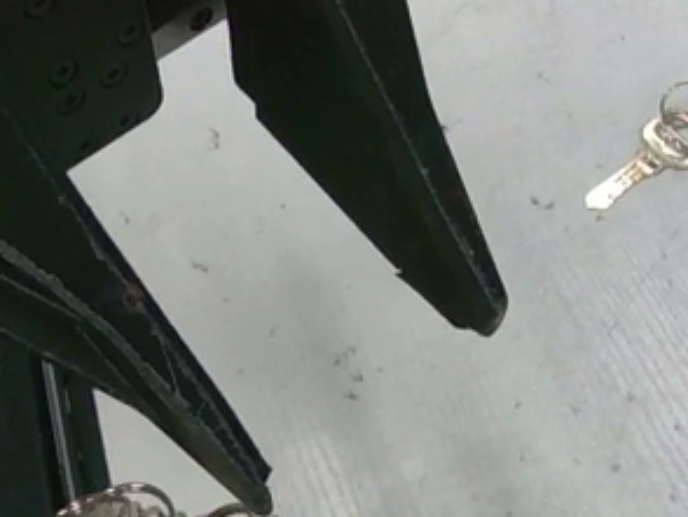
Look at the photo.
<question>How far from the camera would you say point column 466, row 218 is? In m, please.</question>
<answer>approximately 0.151 metres</answer>
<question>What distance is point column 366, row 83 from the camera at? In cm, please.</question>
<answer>approximately 14.0 centimetres</answer>
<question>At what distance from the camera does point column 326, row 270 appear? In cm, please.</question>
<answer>approximately 39.5 centimetres</answer>
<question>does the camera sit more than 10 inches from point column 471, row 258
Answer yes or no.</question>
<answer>no</answer>
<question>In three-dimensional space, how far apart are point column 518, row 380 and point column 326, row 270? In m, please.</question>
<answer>approximately 0.093 metres</answer>
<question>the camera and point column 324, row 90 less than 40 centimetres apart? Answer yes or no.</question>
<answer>yes</answer>
